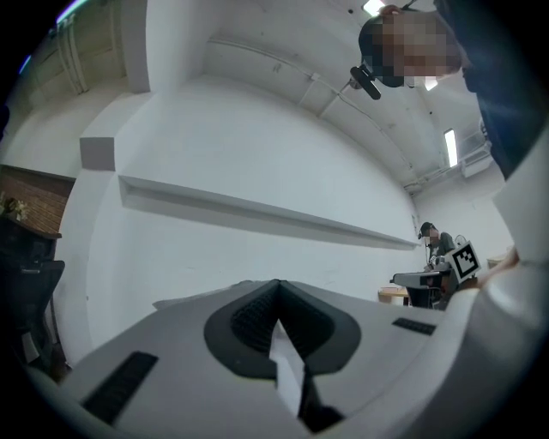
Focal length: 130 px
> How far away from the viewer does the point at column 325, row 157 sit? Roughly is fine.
Its depth is about 1240 millimeters.
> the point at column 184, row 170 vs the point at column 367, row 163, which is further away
It's the point at column 367, row 163.
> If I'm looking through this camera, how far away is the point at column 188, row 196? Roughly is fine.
Roughly 740 millimeters from the viewpoint.
